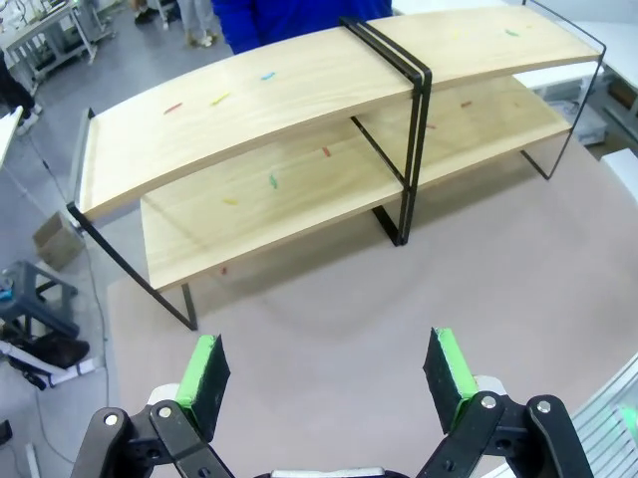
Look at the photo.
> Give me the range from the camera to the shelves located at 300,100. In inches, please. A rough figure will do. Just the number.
15
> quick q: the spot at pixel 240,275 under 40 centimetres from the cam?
no
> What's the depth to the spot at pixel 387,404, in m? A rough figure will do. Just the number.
0.52
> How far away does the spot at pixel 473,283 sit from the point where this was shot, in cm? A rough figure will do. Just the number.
61
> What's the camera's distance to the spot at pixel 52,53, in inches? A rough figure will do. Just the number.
138
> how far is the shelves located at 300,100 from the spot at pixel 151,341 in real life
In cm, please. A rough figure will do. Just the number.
51
